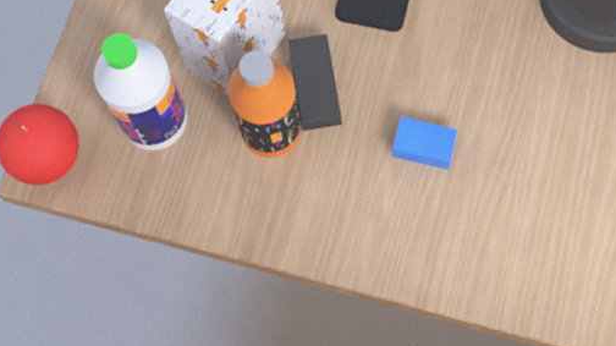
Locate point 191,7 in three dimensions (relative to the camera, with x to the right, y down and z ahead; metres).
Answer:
(-0.109, -0.154, 0.978)

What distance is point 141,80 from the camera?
96.3 centimetres

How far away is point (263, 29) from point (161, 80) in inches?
5.16

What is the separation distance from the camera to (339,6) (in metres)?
1.121

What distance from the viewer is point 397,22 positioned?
3.646 ft

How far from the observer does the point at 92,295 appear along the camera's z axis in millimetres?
1812

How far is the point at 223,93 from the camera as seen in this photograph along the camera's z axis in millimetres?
1105

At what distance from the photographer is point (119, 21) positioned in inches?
44.84

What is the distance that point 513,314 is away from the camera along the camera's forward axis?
1.015 m

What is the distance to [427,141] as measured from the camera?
1050 mm

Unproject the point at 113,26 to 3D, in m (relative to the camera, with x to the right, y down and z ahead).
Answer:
(-0.211, -0.159, 1.137)
